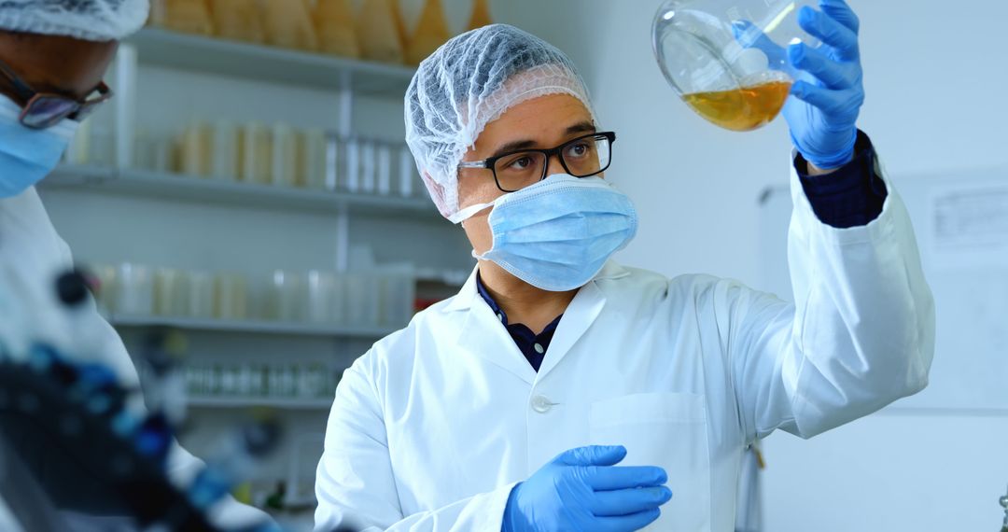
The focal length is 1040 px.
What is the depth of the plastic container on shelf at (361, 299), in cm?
360.5
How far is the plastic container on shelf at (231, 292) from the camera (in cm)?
336.3
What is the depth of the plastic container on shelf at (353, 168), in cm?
363.1
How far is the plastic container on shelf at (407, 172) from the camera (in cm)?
375.4
